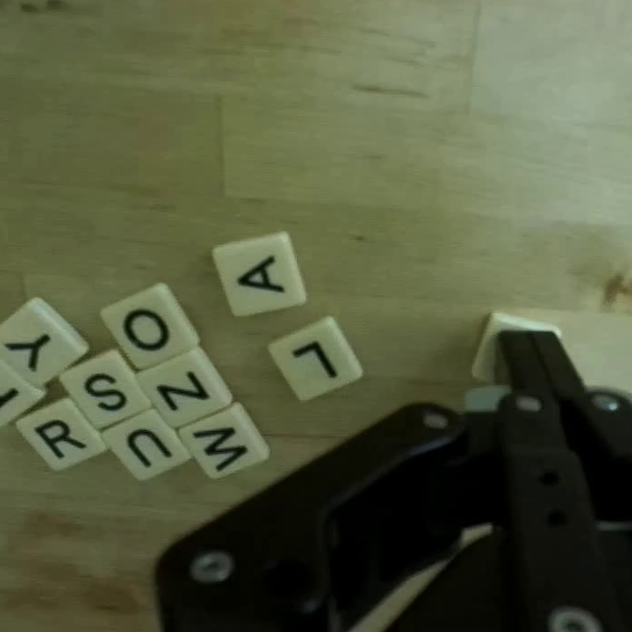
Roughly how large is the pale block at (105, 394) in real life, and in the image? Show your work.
Actual span ~ 1.8 cm
Opposite edges: (88, 361), (120, 420)
Apparent span = sqrt((120 - 88)**2 + (420 - 361)**2) = 67 px
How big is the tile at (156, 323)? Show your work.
Actual span ~ 1.9 cm
Opposite edges: (117, 343), (182, 311)
Apparent span = sqrt((182 - 117)**2 + (343 - 311)**2) = 72 px
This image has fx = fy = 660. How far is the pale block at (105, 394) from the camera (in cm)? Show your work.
Depth = focal length * actual span / apparent span = 660 * 1.8 / 67 = 17.7 cm
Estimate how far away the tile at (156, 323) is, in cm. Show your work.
Depth = focal length * actual span / apparent span = 660 * 1.9 / 72 = 17.4 cm
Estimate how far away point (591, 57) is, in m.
0.145
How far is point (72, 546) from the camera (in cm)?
20.1
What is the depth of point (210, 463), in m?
0.183
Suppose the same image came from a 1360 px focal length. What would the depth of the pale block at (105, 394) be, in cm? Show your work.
Depth = focal length * actual span / apparent span = 1360 * 1.8 / 67 = 36.5 cm
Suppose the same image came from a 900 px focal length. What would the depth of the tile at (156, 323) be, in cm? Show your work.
Depth = focal length * actual span / apparent span = 900 * 1.9 / 72 = 23.8 cm
